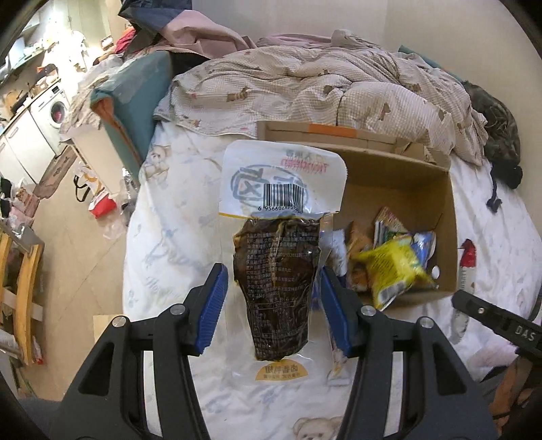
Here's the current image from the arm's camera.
[INFO] point column 350, row 195 minus point column 250, row 183 depth: 8.3 inches.
[INFO] sensor-to-point column 404, row 128 distance: 14.5 inches.
[INFO] measured depth of point column 106, row 146: 21.7 inches.
[INFO] point column 415, row 262 depth value: 7.3 inches.
[INFO] point column 404, row 128 to point column 106, row 146 dist: 36.5 inches.
[INFO] point column 229, row 233 depth estimate: 12.9 inches.
[INFO] depth of point column 275, row 127: 14.5 inches.
